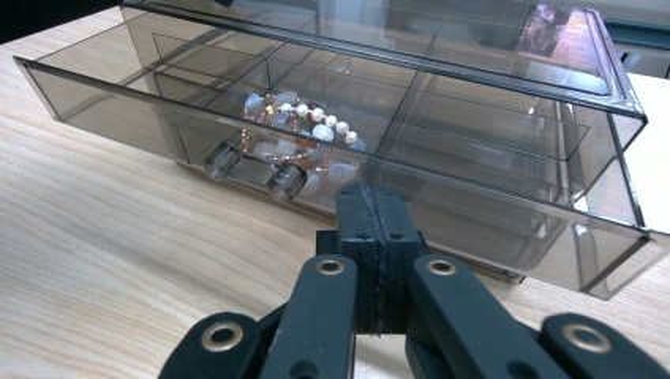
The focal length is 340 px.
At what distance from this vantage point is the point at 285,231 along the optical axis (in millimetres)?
202

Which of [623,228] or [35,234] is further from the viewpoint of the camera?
[35,234]

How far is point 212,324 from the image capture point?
0.058 meters

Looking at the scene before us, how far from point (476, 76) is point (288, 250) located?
128 mm

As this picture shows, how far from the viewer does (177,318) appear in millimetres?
164

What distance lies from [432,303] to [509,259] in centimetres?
5.8

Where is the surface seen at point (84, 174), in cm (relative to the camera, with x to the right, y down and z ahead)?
(-17.1, -1.1, 23.4)

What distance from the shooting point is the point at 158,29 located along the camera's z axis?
0.573 ft

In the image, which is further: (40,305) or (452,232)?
(40,305)

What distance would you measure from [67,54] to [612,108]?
8.69 inches

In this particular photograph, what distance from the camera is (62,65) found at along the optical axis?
0.155 m

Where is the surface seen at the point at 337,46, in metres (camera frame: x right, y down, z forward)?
(0.002, -0.060, 0.142)

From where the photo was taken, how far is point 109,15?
44.9 cm

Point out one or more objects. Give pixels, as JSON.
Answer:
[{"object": "beaded bracelet", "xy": [324, 135]}]

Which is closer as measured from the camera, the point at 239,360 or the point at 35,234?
the point at 239,360

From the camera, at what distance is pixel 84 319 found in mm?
162

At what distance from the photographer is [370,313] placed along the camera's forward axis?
8.1cm

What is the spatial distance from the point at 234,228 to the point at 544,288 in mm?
174
